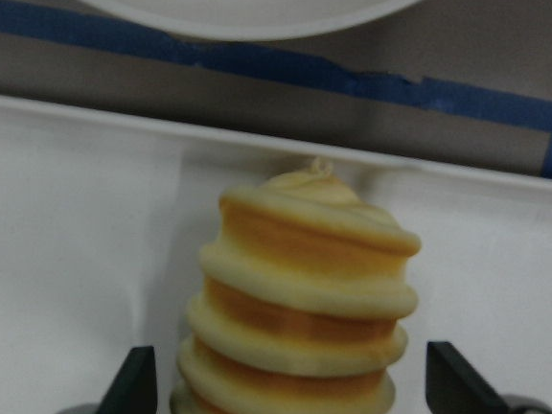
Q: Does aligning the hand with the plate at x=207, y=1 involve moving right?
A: No
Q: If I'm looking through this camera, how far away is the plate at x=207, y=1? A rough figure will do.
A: Its depth is about 123 mm.
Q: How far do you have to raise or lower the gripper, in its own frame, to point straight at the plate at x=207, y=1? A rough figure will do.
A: 114 mm up relative to the gripper axis.
